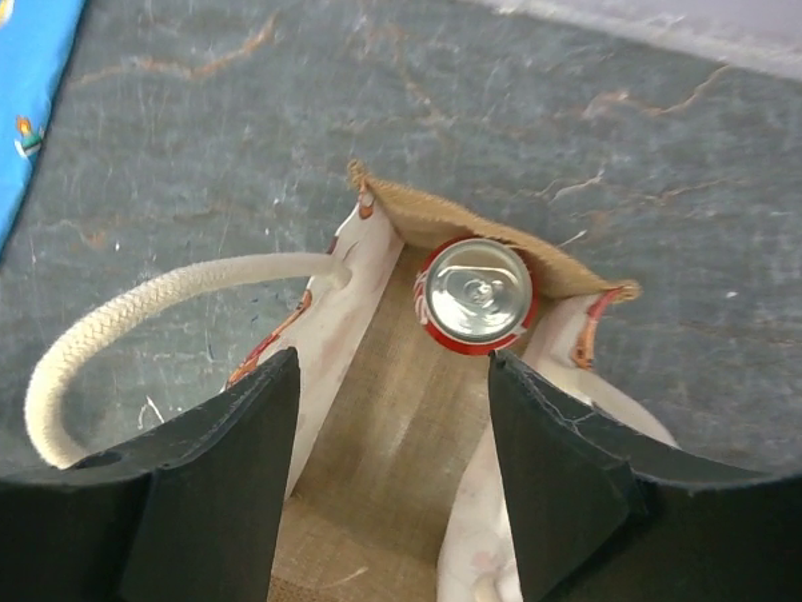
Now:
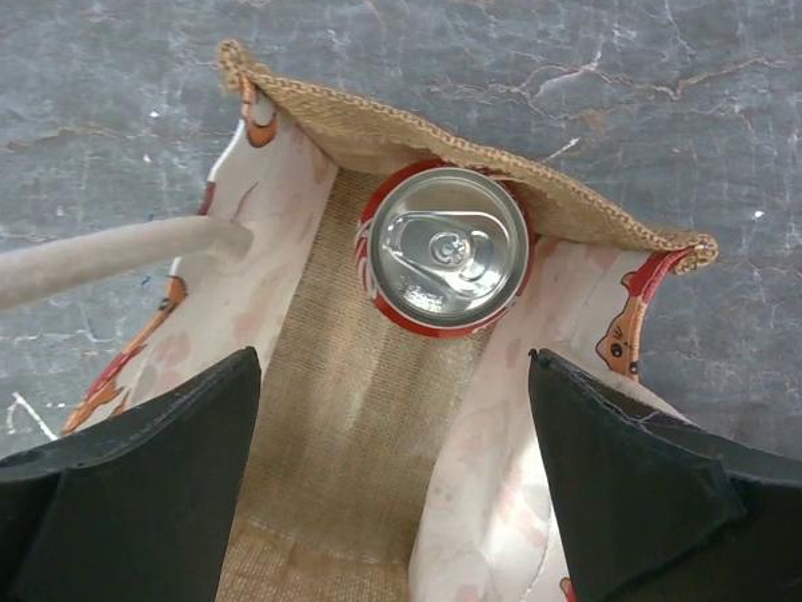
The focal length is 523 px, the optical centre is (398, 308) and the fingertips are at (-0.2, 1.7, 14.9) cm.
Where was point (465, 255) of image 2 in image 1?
[487, 296]
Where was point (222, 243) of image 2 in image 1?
[336, 274]
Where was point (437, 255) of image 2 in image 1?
[469, 295]
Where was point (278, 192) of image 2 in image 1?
[368, 250]
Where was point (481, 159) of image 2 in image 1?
[498, 232]
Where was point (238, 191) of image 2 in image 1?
[348, 244]
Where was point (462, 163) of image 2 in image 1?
[486, 235]
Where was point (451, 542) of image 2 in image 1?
[472, 525]
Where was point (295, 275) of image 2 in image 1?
[367, 319]
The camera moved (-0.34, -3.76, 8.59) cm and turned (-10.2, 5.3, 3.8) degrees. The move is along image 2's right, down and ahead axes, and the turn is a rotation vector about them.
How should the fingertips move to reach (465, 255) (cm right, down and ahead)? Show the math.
Match in image 1: (487, 296)
Lens distortion: small
With the camera's turn undone = (487, 296) rotated by (10.2, -5.3, -3.8) degrees = (435, 198)
Shift in y = 198 − 255 = -57 px
Pixels from centre = 198 − 308 = -110 px
Depth = (focal length × move down − pixels from centre × move ahead) / shift = (523 × (-3.76) − (-110) × 8.59) / (-57) = (-1966.48 − (-944.9)) / (-57) = -1021.58 / (-57) = 17.9 cm
Right of the camera = (x − centre x) × depth / focal length = (465 − 398) × 17.9 / 523 = 2.3 cm
Down from the camera = (y − centre y) × depth / focal length = (255 − 308) × 17.9 / 523 = -1.8 cm
From the fingertips = (right, down, depth) − fingertips = (2.3, -1.8, 17.9) − (-0.2, 1.7, 14.9) = (2.5, -3.5, 3.0) cm
Between the fingers? no
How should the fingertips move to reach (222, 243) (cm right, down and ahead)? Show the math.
Match in image 1: (336, 274)
Lens distortion: small
With the camera's turn undone = (336, 274) rotated by (10.2, -5.3, -3.8) degrees = (278, 183)
Shift in y = 183 − 243 = -60 px
Pixels from centre = 183 − 308 = -125 px
Depth = (focal length × move down − pixels from centre × move ahead) / shift = (523 × (-3.76) − (-125) × 8.59) / (-60) = (-1966.48 − (-1073.75)) / (-60) = -892.73 / (-60) = 14.9 cm
Right of the camera = (x − centre x) × depth / focal length = (222 − 398) × 14.9 / 523 = -5.0 cm
Down from the camera = (y − centre y) × depth / focal length = (243 − 308) × 14.9 / 523 = -1.9 cm
From the fingertips = (right, down, depth) − fingertips = (-5.0, -1.9, 14.9) − (-0.2, 1.7, 14.9) = (-4.8, -3.6, 0.0) cm
Between the fingers? no
